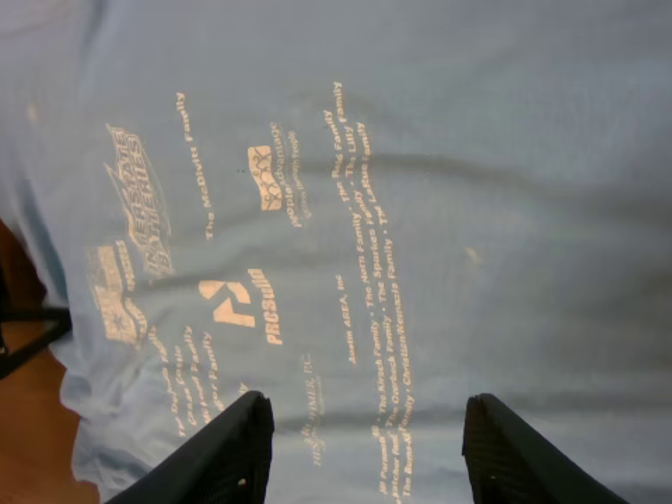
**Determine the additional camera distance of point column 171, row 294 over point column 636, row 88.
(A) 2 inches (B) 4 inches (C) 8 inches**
C

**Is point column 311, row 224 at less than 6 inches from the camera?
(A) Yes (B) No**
B

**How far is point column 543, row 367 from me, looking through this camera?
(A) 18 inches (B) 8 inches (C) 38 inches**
B

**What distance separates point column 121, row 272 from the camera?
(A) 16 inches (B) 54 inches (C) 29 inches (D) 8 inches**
A

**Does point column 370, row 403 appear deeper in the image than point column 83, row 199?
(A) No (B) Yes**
A

